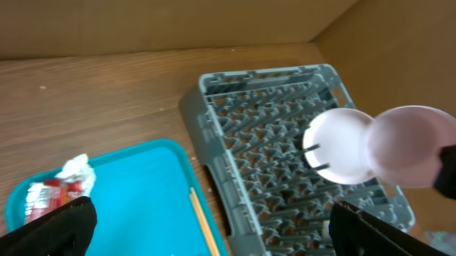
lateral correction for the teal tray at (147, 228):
left
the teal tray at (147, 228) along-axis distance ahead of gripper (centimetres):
24.5
